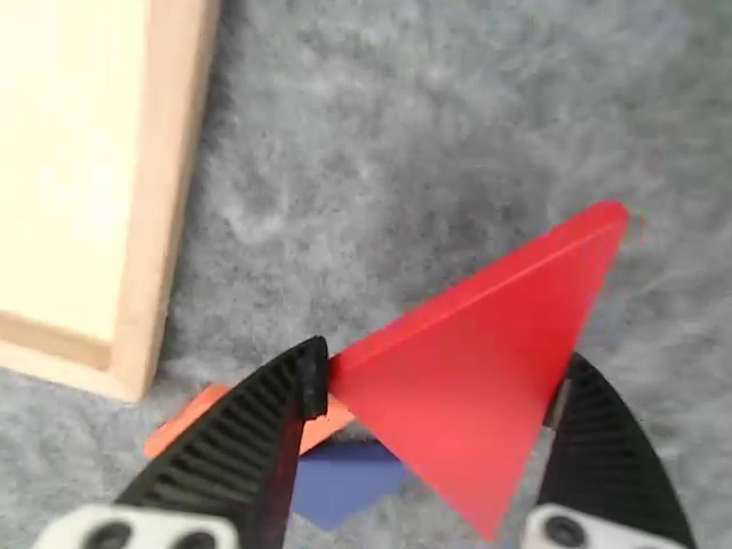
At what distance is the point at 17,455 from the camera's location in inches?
6.89

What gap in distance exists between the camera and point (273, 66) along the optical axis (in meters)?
0.104

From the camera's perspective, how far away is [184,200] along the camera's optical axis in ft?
0.383

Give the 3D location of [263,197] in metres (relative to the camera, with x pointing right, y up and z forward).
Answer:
(-0.026, 0.018, 0.119)

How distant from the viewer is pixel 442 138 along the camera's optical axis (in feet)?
0.360

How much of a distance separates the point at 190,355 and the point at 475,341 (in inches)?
3.33

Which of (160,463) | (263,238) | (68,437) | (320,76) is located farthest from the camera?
(68,437)

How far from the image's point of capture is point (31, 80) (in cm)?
10.7

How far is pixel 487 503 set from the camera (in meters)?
0.143

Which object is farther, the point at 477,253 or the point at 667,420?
the point at 667,420

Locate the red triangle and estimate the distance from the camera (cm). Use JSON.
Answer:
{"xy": [480, 343], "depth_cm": 10.6}

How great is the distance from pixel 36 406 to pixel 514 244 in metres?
0.153

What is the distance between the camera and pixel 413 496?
175 millimetres

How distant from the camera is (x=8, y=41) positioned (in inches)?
4.04

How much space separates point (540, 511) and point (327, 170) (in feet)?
0.256

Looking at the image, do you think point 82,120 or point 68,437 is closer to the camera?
point 82,120

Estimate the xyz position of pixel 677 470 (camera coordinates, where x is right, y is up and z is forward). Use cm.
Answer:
(9.2, -6.0, 15.8)

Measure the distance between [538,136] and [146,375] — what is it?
117 millimetres
